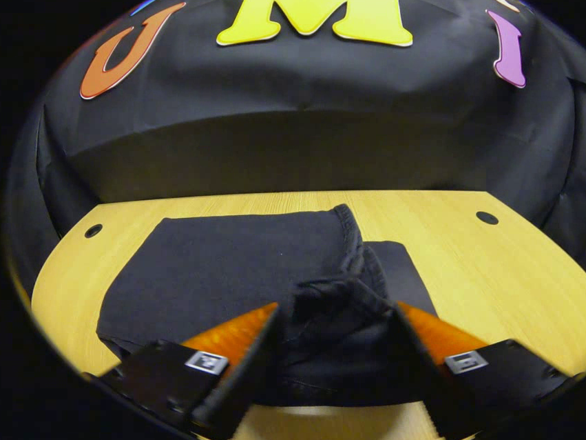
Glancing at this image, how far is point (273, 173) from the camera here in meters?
0.401

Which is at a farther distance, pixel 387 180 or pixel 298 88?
pixel 387 180

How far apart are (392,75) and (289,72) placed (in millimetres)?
174

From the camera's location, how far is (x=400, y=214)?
1.146ft

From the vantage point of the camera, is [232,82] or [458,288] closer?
[458,288]

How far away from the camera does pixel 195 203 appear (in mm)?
422

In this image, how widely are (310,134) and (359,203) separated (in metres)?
0.165

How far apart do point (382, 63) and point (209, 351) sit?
1.484 ft

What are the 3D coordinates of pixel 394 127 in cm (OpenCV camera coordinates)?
(17.5, -19.3, 33.7)

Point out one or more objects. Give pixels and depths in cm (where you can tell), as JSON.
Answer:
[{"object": "jeans", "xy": [226, 272]}, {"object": "wooden worktop", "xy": [509, 272], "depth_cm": 19.5}]

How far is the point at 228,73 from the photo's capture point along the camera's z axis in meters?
0.284

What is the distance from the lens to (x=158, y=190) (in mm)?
423

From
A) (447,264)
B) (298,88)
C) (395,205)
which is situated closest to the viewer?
(447,264)

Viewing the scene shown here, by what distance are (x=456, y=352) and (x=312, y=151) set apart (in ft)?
1.240

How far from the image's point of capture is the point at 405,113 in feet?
1.039

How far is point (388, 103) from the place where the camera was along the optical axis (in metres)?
0.305

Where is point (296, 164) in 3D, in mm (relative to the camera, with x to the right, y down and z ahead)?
(4, -114, 390)

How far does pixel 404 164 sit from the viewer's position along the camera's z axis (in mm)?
388
